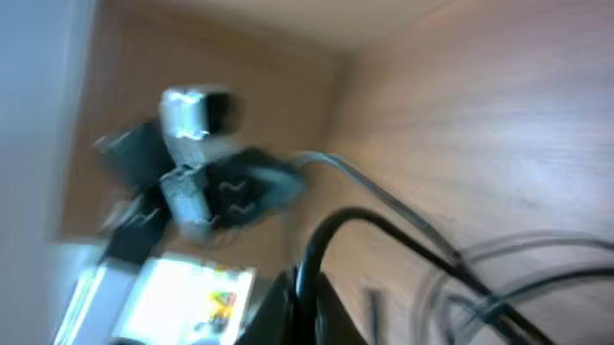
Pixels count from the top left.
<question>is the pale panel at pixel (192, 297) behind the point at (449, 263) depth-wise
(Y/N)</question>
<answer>Y.</answer>
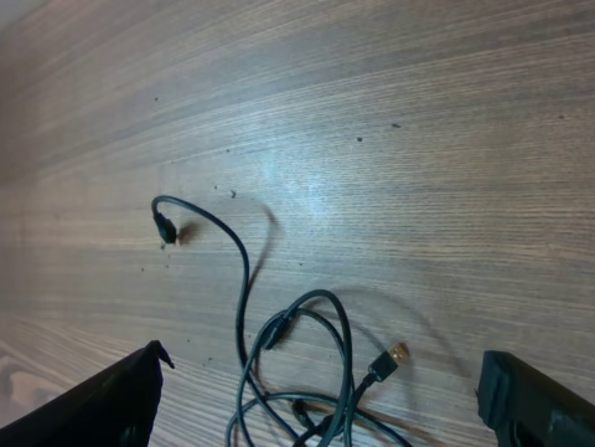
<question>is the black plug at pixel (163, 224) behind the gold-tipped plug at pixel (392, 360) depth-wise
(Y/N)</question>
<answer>Y.</answer>
